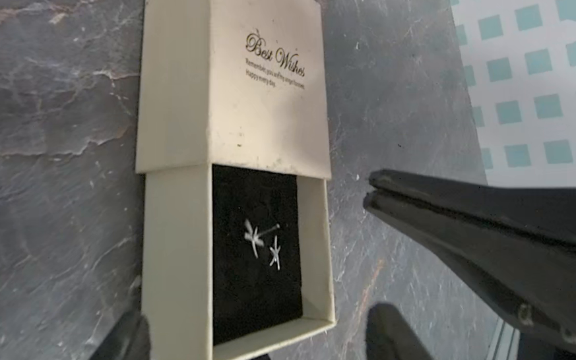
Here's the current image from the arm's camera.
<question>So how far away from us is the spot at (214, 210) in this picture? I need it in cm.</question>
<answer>about 15.6 cm</answer>
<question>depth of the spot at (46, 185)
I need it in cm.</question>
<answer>about 12.7 cm</answer>
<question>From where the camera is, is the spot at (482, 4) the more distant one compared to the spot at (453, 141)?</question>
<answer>yes</answer>
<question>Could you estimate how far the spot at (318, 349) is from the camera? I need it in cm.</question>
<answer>about 24.5 cm</answer>
